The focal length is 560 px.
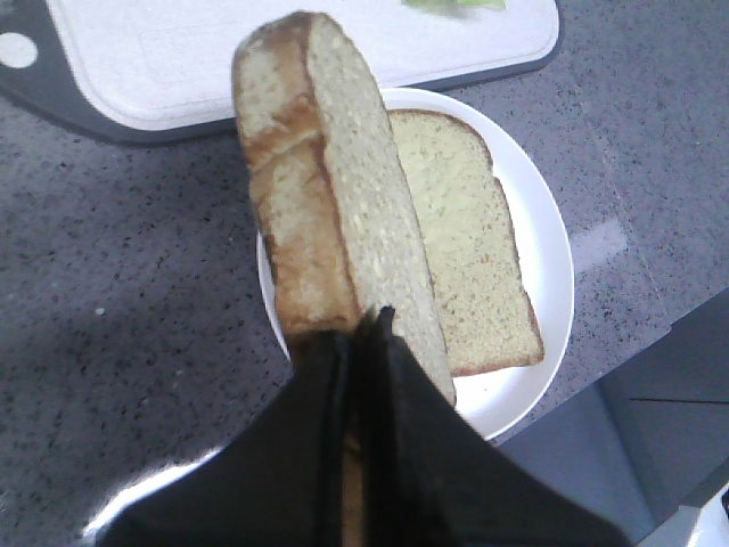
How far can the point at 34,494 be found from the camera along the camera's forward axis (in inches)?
8.19

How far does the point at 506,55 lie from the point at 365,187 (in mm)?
249

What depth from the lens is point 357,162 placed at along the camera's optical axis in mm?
140

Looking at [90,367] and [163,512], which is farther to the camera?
[90,367]

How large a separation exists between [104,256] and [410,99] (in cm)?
16.7

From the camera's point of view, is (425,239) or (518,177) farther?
(518,177)

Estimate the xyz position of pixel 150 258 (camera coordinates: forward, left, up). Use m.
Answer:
(0.243, 0.093, -0.004)

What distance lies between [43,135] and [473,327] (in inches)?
8.37

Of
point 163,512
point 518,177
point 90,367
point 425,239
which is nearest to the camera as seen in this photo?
point 163,512

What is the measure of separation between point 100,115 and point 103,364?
0.10 m

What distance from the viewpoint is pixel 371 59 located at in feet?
1.01

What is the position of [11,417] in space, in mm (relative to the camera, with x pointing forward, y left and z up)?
(210, 132, -63)

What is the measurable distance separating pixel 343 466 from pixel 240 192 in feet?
0.61

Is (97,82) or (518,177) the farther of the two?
(518,177)

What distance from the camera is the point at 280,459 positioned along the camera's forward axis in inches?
2.81

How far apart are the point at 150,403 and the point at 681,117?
416mm

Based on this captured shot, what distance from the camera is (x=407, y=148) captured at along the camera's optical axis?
0.938 feet

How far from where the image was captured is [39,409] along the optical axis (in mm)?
214

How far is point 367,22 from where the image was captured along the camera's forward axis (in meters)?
0.31

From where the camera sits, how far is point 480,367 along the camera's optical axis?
0.918 feet

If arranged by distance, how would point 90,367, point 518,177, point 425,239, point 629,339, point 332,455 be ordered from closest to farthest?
point 332,455, point 90,367, point 425,239, point 518,177, point 629,339

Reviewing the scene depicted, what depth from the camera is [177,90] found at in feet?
0.84

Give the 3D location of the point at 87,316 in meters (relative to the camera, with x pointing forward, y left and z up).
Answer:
(0.228, 0.113, -0.027)
